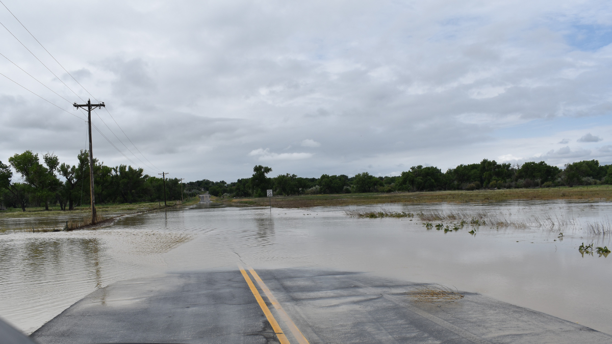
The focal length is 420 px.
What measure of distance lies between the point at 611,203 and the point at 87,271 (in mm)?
46085

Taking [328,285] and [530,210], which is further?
[530,210]

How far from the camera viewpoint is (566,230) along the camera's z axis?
64.0ft

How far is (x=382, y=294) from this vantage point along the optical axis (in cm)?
815

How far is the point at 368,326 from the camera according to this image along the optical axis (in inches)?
237

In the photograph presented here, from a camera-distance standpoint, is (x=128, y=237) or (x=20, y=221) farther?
(x=20, y=221)

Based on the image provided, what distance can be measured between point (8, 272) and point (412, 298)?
10.9 m

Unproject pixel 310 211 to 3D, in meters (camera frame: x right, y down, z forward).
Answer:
(0.55, 4.49, 47.81)

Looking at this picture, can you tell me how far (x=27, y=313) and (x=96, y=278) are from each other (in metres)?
3.33

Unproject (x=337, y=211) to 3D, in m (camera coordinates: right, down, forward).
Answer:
(3.46, 4.26, 45.31)

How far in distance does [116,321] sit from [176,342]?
160cm

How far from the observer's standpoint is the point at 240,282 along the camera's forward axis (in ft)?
31.1

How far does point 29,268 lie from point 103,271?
2.71 metres

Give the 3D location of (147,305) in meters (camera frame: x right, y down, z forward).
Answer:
(-2.83, 2.39, 7.46)

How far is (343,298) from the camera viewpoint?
782cm

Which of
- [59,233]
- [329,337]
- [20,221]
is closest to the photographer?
[329,337]

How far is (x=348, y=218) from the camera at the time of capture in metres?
32.7

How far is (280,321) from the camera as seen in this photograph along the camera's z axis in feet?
20.6

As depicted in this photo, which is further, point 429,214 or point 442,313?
point 429,214

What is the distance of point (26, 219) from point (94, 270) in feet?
163

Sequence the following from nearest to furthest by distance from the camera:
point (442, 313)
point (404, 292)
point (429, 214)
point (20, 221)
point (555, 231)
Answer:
point (442, 313) < point (404, 292) < point (555, 231) < point (429, 214) < point (20, 221)

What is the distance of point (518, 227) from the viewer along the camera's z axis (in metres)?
20.9

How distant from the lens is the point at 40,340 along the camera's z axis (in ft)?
18.3
